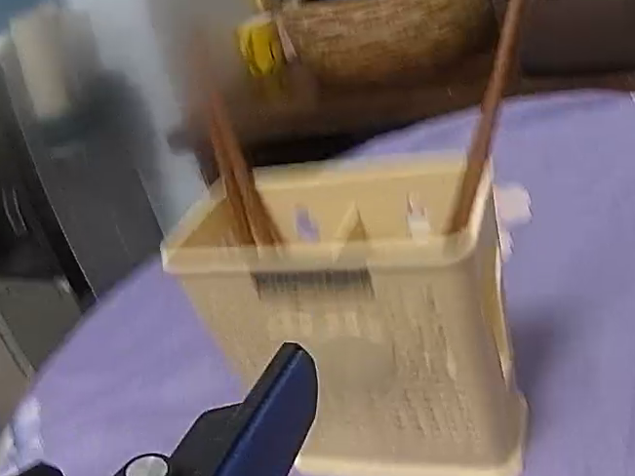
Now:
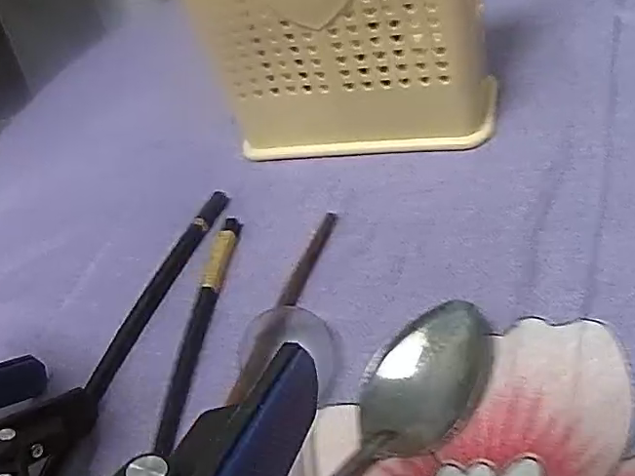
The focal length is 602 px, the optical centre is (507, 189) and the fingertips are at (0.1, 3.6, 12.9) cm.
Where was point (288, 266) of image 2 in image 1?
out of view
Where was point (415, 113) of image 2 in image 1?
[449, 456]
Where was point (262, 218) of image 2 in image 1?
out of view
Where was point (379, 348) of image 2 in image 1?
out of view
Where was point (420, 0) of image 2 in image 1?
[447, 379]
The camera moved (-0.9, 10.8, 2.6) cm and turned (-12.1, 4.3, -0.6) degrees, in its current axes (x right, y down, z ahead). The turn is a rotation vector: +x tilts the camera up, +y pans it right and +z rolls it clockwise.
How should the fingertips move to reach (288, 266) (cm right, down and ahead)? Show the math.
Same point in image 1: out of view, so can't triangulate
Depth by eye ≈ 23.6 cm
Right of the camera ≈ -9.1 cm
Down from the camera ≈ 3.2 cm
Offset = (right, down, depth) - fingertips = (-9.1, 3.2, 23.6) - (0.1, 3.6, 12.9) = (-9.2, -0.4, 10.7) cm
Between the fingers? no
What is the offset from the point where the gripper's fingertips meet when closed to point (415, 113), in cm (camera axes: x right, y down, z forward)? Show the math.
Same point in image 1: (449, 456)
Lens distortion: too large to triangulate
Depth by eye ≈ 27.3 cm
Right of the camera = (x - centre x) · depth / focal length = (415 - 507) · 27.3 / 602 = -4.2 cm
Down from the camera = (y - centre y) · depth / focal length = (113 - 189) · 27.3 / 602 = -3.4 cm
Offset = (right, down, depth) - fingertips = (-4.2, -3.4, 27.3) - (0.1, 3.6, 12.9) = (-4.3, -7.0, 14.4) cm
Between the fingers? no
